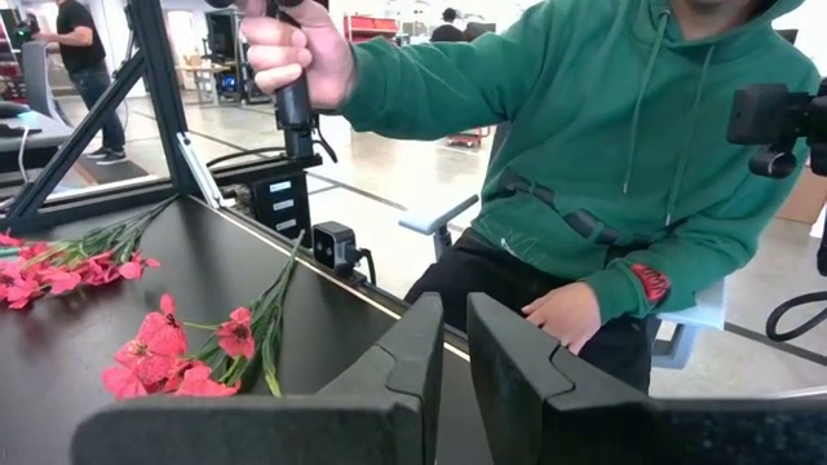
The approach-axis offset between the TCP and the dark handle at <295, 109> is 10.1 in.
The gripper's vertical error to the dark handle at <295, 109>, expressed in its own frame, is 1.5 in up.
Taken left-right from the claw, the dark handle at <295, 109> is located 4.3 in left.
